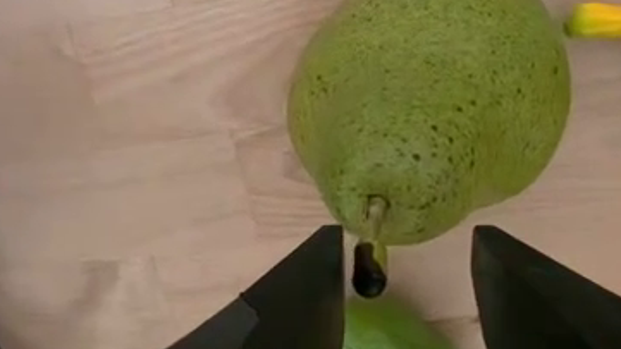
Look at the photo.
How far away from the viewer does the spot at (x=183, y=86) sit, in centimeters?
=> 20.3 cm
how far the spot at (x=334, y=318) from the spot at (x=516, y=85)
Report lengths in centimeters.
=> 7.5 cm
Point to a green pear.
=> (x=430, y=97)
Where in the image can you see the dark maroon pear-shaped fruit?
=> The camera can't see the dark maroon pear-shaped fruit from here.
